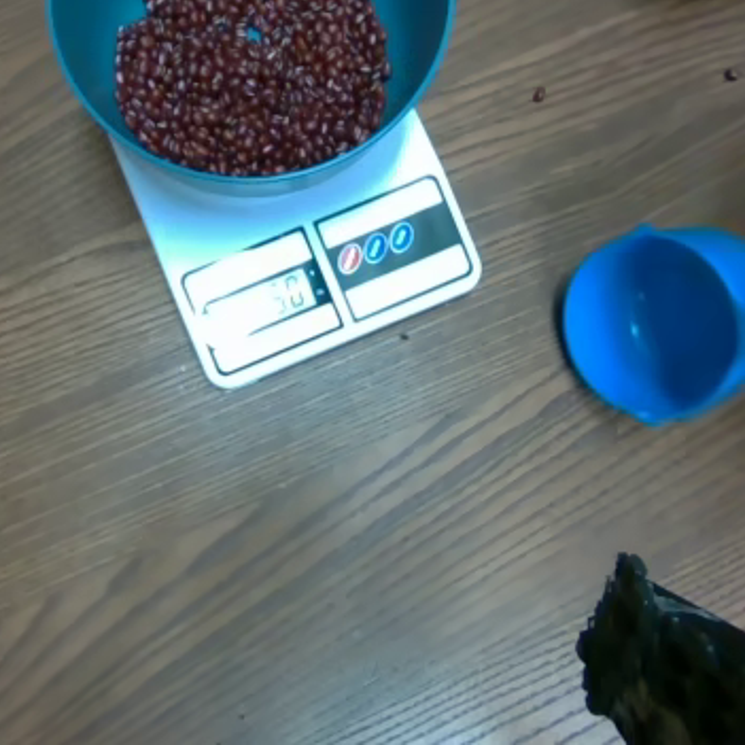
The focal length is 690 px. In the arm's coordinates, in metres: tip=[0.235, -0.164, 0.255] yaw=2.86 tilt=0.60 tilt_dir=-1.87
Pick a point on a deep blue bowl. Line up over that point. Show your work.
Deep blue bowl: pixel (412, 20)
Spot straight below the gripper: (270, 504)
Offset right in the picture: about 0.064 m
Offset up in the picture: about 0.225 m
Picture right, in the arm's axes = (cos(yaw), sin(yaw)) = (cos(2.86), sin(2.86)) = (-0.961, 0.278)
Picture up, in the arm's axes = (-sin(yaw), cos(yaw)) = (-0.278, -0.961)
Move = offset right * picture right + offset up * picture up = 0.064 * (-0.961, 0.278) + 0.225 * (-0.278, -0.961) = (-0.124, -0.198) m
New position = tip + move = (0.235, -0.164) + (-0.124, -0.198) = (0.111, -0.362) m
Length of the move = sqrt((-0.124)^2 + (-0.198)^2) = 0.234 m
Lined up to begin with (within 0.02 m)? 0.234 >= 0.02, so no
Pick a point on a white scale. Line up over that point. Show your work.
White scale: pixel (300, 268)
Spot straight below the gripper: (270, 504)
Offset right in the picture: about 0.014 m
Offset up in the picture: about 0.120 m
Picture right, in the arm's axes = (cos(yaw), sin(yaw)) = (cos(2.86), sin(2.86)) = (-0.961, 0.278)
Picture up, in the arm's axes = (-sin(yaw), cos(yaw)) = (-0.278, -0.961)
Move = offset right * picture right + offset up * picture up = 0.014 * (-0.961, 0.278) + 0.120 * (-0.278, -0.961) = (-0.047, -0.111) m
New position = tip + move = (0.235, -0.164) + (-0.047, -0.111) = (0.188, -0.275) m
Length of the move = sqrt((-0.047)^2 + (-0.111)^2) = 0.121 m
Lined up to begin with (within 0.02 m)? 0.121 >= 0.02, so no
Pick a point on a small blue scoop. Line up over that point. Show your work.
Small blue scoop: pixel (682, 327)
Spot straight below the gripper: (270, 504)
Offset right in the picture: about 0.193 m
Offset up in the picture: about 0.085 m
Picture right, in the arm's axes = (cos(yaw), sin(yaw)) = (cos(2.86), sin(2.86)) = (-0.961, 0.278)
Picture up, in the arm's axes = (-sin(yaw), cos(yaw)) = (-0.278, -0.961)
Move = offset right * picture right + offset up * picture up = 0.193 * (-0.961, 0.278) + 0.085 * (-0.278, -0.961) = (-0.209, -0.028) m
New position = tip + move = (0.235, -0.164) + (-0.209, -0.028) = (0.026, -0.192) m
Length of the move = sqrt((-0.209)^2 + (-0.028)^2) = 0.211 m
Lined up to begin with (within 0.02 m)? 0.211 >= 0.02, so no
